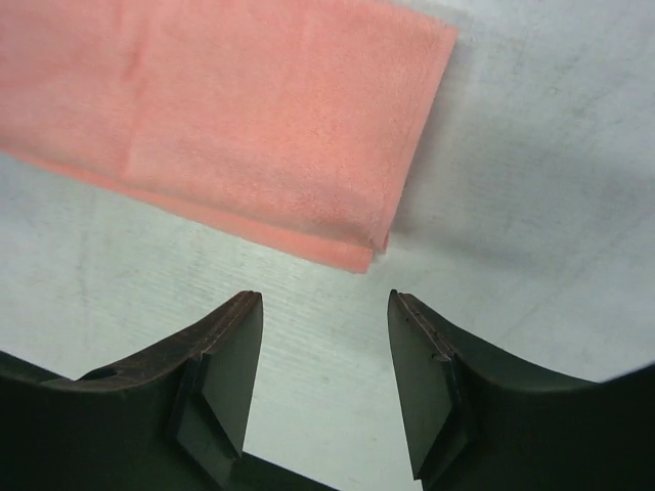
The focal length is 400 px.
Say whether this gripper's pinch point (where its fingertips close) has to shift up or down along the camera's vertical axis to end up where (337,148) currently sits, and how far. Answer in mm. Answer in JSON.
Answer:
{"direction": "up", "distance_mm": 67}

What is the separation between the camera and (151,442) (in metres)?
0.057

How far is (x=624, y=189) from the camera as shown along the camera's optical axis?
0.638ft

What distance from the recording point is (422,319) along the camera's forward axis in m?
0.108

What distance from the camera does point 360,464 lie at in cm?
28.9

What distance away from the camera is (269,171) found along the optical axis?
0.701ft

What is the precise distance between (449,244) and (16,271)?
12.35 inches

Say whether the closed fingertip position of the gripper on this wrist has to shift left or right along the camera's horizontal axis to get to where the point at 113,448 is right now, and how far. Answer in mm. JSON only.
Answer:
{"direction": "left", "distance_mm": 25}

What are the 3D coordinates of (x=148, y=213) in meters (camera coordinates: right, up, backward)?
(-0.114, 0.020, -0.258)

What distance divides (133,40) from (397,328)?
0.661 ft

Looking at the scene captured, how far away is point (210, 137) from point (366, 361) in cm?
16.5

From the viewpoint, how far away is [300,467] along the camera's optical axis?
0.303 metres

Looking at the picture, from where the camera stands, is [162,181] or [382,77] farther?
[162,181]

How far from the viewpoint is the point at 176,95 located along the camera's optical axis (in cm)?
21.3

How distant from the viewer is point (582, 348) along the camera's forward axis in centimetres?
22.5

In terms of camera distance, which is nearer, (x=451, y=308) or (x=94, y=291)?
(x=451, y=308)

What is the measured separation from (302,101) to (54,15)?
0.472ft

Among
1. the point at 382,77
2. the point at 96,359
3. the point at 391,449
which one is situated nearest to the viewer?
the point at 382,77

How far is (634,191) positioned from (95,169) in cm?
29.2

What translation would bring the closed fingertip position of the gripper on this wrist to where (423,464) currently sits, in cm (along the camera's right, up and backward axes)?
(2.7, -3.5, 5.2)

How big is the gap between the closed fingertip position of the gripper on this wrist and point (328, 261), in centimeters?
9.1

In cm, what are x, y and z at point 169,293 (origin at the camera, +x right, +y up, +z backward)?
(-10.7, -3.4, -27.6)

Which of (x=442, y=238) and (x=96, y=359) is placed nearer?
(x=442, y=238)

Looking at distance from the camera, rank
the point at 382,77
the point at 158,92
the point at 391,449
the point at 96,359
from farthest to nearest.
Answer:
the point at 96,359 > the point at 391,449 > the point at 158,92 > the point at 382,77

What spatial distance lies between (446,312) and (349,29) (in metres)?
0.161

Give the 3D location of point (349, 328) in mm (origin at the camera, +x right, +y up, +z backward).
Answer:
(15, -53, -254)

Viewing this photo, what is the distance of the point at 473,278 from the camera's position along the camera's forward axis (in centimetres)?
22.6
